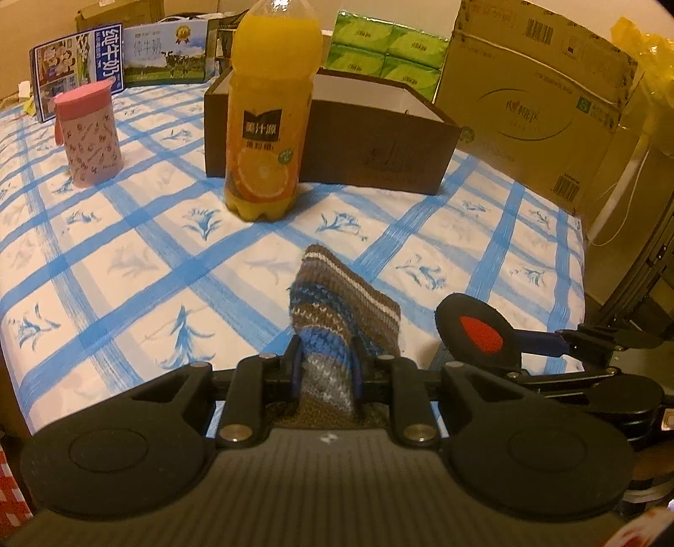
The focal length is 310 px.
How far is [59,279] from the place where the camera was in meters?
0.230

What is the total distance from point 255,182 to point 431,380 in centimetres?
27.6

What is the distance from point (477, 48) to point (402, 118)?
36.7 cm

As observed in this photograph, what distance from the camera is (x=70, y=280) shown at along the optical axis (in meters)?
0.234

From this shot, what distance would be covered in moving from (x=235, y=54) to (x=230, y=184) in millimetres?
143

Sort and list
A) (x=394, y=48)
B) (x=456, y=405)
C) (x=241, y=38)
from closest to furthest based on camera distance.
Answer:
(x=456, y=405) < (x=241, y=38) < (x=394, y=48)

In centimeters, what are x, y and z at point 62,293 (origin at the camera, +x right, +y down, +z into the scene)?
(-25.7, 2.6, 22.1)

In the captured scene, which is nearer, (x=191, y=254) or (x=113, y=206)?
(x=191, y=254)

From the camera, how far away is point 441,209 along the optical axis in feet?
1.405

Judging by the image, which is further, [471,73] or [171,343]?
[471,73]

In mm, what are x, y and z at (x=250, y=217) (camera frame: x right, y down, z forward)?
(-89, -55, 345)

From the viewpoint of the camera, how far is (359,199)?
40.6cm

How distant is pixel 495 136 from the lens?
1.886 ft

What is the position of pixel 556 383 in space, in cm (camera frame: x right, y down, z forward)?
(12.1, 6.2, 12.6)

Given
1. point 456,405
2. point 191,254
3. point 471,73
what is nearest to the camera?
point 456,405

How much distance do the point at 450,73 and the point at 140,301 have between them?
702 mm

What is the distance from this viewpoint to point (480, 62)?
0.500 m

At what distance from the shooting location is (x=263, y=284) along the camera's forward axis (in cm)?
28.2

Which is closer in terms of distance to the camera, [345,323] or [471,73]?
[345,323]

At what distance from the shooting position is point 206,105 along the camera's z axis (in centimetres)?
31.8

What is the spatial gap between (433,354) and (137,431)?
249 millimetres

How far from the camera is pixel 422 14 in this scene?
0.896 meters

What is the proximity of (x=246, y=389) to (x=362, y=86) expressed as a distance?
0.603 metres
